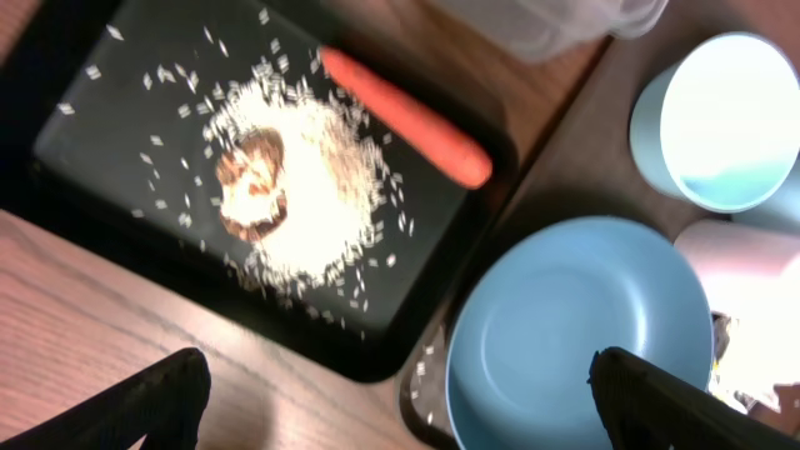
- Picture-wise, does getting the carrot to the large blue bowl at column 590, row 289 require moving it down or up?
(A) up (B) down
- (B) down
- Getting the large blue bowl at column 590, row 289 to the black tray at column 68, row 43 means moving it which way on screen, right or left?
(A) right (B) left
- (B) left
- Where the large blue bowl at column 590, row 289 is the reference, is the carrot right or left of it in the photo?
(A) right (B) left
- (B) left
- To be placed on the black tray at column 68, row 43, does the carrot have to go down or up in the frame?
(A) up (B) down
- (A) up
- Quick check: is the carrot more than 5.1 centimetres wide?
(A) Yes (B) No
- (B) No
